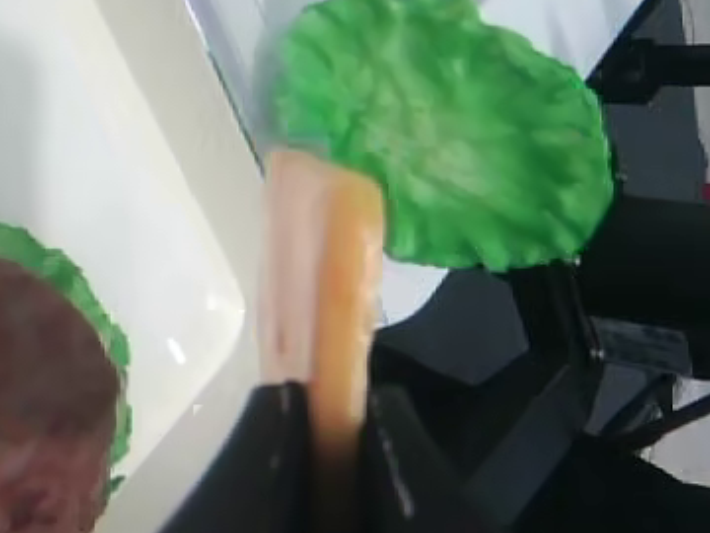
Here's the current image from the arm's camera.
What distance separates point x=127, y=74 from the camera (inches)? Roughly is fine. 10 inches
What distance separates point x=551, y=135 from the camera (inches)? Roughly is fine. 12 inches
What distance separates point x=83, y=368 from the camera (inches)? Roughly is fine. 8 inches
What distance separates point x=407, y=24 from the camera (inches)? Roughly is fine. 11 inches
